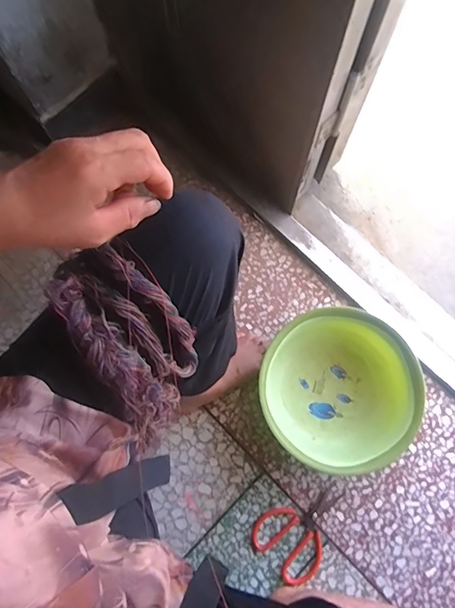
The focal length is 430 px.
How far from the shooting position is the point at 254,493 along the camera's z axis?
75.6 centimetres

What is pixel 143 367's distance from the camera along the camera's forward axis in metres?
0.411

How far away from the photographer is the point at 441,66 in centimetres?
92.5

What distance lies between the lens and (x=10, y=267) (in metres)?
0.850

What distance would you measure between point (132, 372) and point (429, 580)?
0.673m

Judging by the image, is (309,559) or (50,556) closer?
(50,556)

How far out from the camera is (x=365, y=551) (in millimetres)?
734

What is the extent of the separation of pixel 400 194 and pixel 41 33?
0.748m

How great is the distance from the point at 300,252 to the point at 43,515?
27.20 inches

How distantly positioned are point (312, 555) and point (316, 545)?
1.7 centimetres

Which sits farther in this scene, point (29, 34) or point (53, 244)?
point (29, 34)

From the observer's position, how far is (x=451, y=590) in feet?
2.363

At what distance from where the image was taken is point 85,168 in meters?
0.279

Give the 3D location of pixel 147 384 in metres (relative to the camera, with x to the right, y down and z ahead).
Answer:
(-0.077, 0.078, 0.411)

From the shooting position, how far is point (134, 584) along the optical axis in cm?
36.6

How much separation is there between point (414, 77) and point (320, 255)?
0.463m

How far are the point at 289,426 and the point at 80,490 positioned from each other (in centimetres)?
51.2

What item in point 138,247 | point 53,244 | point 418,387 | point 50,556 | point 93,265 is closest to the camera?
point 50,556

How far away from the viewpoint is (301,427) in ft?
2.570

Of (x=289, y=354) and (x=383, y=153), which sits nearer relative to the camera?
(x=289, y=354)

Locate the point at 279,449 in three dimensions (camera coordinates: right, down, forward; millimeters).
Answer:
(94, 264, 774)

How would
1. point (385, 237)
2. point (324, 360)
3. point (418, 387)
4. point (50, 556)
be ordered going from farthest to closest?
point (385, 237) > point (324, 360) > point (418, 387) > point (50, 556)

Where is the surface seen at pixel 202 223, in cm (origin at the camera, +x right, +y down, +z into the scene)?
(-2.6, -8.5, 45.0)
